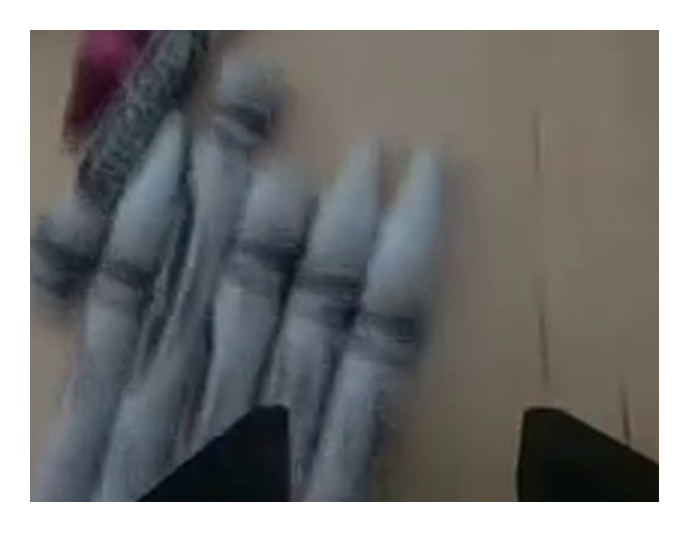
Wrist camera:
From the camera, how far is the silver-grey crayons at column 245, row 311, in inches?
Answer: About 4.9 inches
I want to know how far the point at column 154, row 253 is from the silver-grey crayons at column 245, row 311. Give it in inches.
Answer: About 0.6 inches
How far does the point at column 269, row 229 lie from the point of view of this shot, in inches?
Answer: About 4.9 inches
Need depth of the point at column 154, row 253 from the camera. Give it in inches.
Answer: About 5.0 inches
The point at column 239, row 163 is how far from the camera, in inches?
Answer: About 5.0 inches
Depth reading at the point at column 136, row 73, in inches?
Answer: About 5.2 inches
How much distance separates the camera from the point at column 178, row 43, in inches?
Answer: About 5.2 inches
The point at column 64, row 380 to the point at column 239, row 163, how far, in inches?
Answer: About 1.5 inches
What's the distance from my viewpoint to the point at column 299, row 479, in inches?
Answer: About 4.7 inches
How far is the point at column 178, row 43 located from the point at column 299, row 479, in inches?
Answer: About 2.4 inches
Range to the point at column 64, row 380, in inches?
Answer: About 5.3 inches
